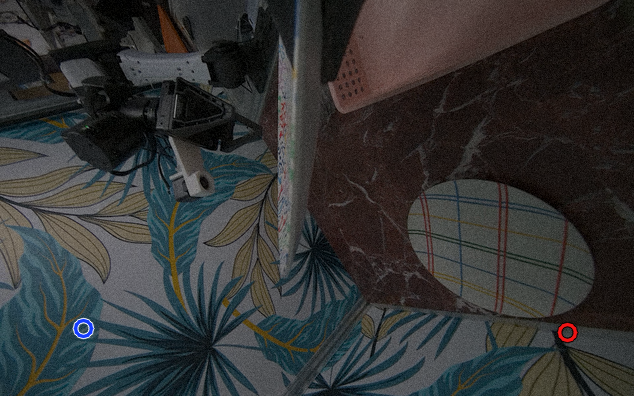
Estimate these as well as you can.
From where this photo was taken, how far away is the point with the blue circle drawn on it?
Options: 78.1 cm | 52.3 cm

52.3 cm

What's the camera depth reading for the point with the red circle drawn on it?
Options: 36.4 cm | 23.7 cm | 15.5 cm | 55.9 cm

36.4 cm

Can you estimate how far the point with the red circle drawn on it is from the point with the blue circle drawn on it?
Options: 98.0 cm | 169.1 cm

98.0 cm

